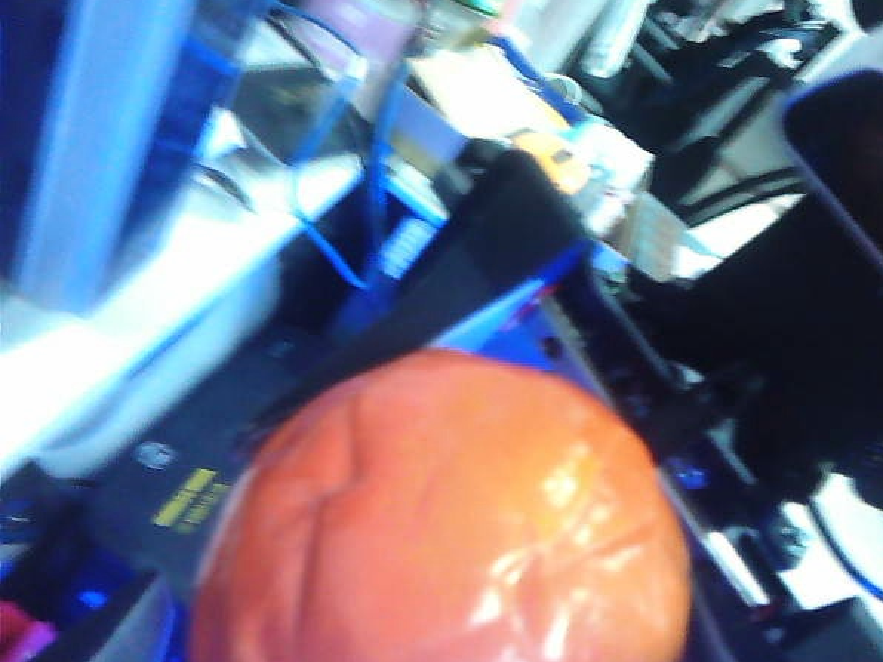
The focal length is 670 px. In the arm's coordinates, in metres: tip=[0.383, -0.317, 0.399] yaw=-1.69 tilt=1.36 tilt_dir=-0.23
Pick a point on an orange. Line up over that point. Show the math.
Orange: pixel (445, 519)
Spot straight below the gripper: (421, 582)
Gap right in the image ≈ -0.006 m (measured parallel to the ground, though from here the point appears right of the landing spot)
Gap up in the image ≈ -0.003 m
Image right, in the arm's axes = (cos(yaw), sin(yaw)) = (cos(-1.69), sin(-1.69)) = (-0.119, -0.993)
Image up, in the arm's axes = (-sin(yaw), cos(yaw)) = (0.993, -0.119)
Move = gap right × image right + gap up × image up = -0.006 × (-0.119, -0.993) + (-0.003) × (0.993, -0.119) = (-0.002, 0.006) m
Goal = tip + move = (0.383, -0.317) + (-0.002, 0.006) = (0.381, -0.311) m
Distance to move = √((-0.002)² + 0.006²) = 0.006 m
Lined up already (within 0.02 m)? 0.006 < 0.02, so yes
